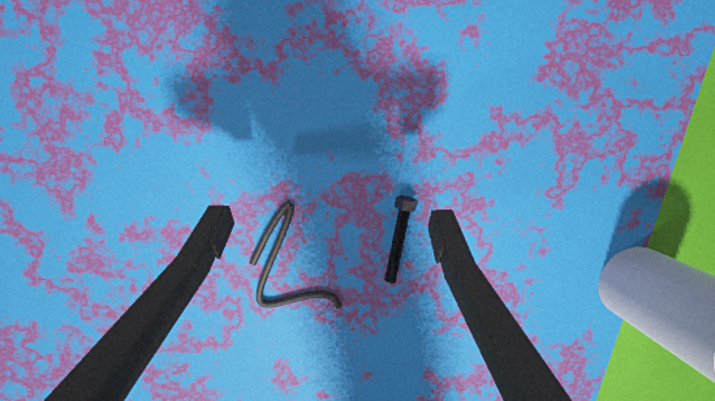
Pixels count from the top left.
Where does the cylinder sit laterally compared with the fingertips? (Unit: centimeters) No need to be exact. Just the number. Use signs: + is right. +19
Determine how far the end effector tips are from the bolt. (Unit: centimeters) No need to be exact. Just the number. 7
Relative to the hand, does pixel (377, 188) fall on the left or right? right
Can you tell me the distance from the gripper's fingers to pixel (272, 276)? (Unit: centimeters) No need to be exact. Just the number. 9
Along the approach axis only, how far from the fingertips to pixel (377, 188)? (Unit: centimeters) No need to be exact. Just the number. 5
